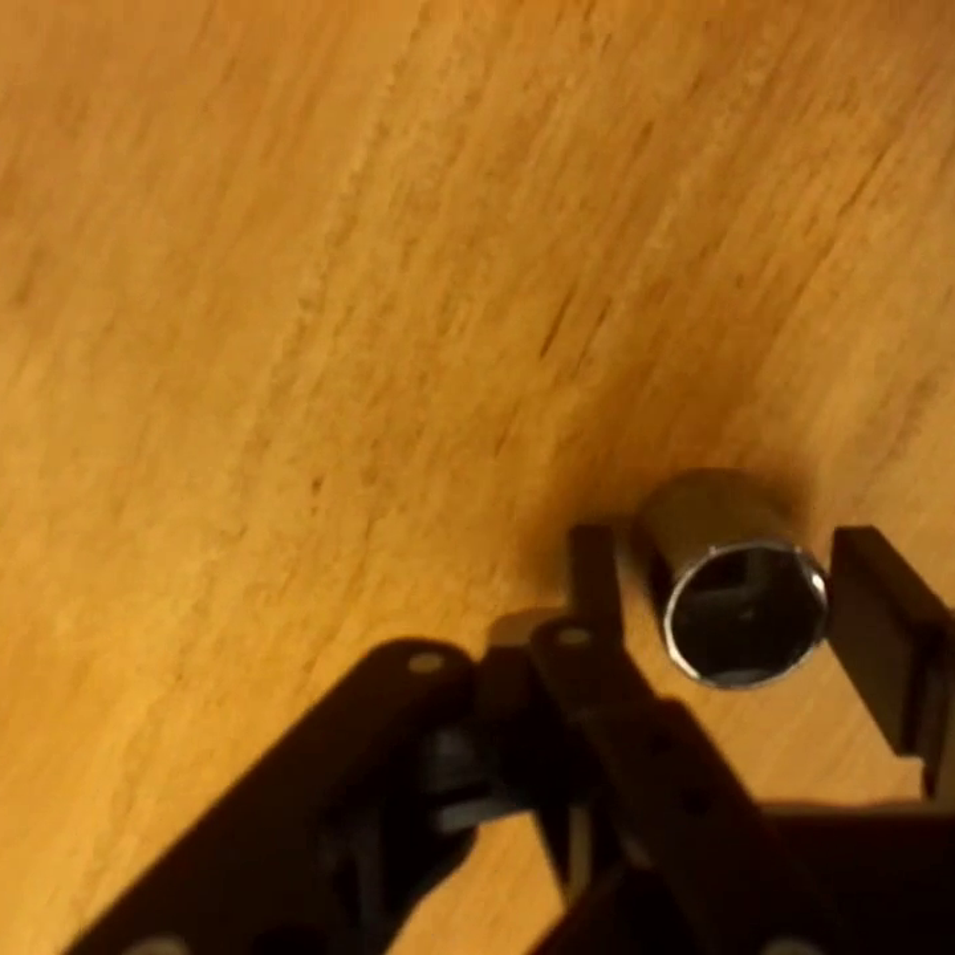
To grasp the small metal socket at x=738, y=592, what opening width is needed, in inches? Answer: 1 inch.
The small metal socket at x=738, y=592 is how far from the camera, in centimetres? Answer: 16 centimetres.
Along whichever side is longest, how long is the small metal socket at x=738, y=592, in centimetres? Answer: 4 centimetres.
